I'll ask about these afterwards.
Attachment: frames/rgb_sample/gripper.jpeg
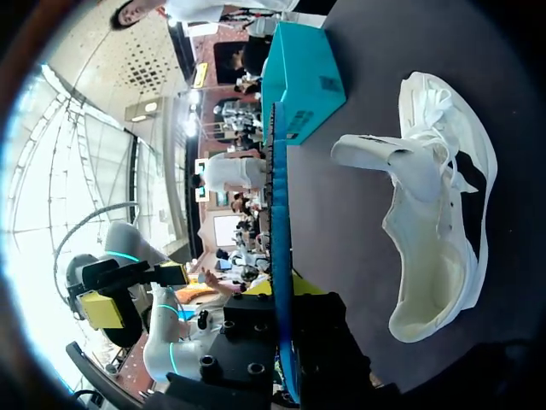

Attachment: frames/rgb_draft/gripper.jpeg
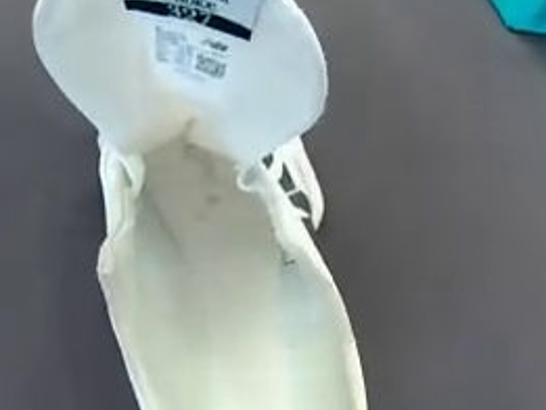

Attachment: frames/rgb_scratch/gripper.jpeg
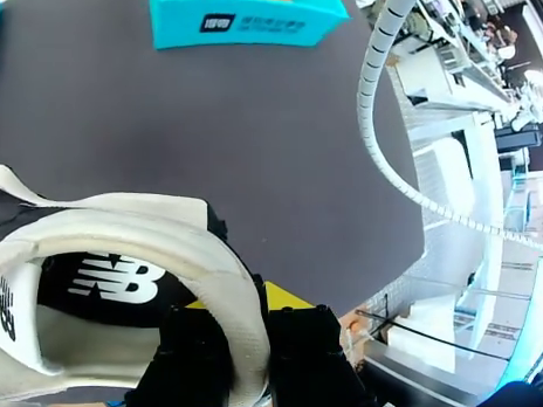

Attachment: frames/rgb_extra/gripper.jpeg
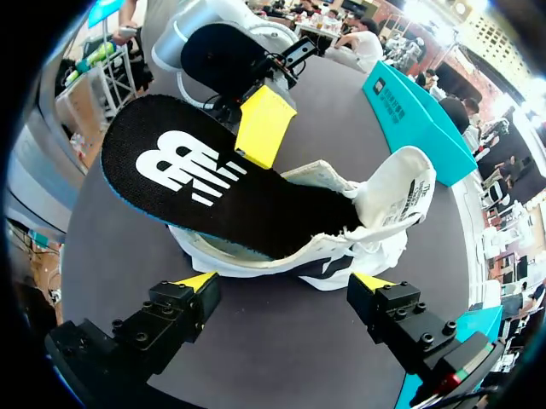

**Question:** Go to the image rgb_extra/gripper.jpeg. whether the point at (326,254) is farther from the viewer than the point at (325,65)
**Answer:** No.

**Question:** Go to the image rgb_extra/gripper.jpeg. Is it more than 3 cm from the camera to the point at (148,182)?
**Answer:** Yes.

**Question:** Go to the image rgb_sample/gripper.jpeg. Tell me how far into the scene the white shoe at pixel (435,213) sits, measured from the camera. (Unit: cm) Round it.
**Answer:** Maybe 12 cm.

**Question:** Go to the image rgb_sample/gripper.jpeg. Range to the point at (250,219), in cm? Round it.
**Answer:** 348 cm or so.

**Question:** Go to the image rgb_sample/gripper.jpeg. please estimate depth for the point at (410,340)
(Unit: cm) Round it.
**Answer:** 10 cm or so.

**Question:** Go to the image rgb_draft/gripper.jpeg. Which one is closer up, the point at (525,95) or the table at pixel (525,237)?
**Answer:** The table at pixel (525,237), by the look of it.

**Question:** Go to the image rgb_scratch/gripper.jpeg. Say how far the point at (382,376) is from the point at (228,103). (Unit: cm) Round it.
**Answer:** I'd say 199 cm.

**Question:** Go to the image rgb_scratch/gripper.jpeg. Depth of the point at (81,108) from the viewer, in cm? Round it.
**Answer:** That's 30 cm.

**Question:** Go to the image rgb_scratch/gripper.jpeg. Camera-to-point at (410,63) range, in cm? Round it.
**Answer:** 178 cm or so.

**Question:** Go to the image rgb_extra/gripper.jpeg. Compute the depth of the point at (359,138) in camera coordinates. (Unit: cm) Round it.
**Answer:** It's roughly 35 cm from the lens.

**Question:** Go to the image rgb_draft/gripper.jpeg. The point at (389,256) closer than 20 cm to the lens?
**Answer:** No.

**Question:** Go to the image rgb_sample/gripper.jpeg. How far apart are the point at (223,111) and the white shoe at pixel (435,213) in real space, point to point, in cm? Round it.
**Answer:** I get 479 cm.

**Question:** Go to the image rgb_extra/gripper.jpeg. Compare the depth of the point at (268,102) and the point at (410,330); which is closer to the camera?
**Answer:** The point at (410,330) is nearer the lens.

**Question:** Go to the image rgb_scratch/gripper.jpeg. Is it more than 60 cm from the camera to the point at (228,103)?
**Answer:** No.

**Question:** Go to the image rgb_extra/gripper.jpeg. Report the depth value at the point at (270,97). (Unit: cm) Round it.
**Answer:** Maybe 9 cm.

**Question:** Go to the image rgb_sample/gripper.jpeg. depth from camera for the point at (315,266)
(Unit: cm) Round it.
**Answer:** Its depth is about 62 cm.

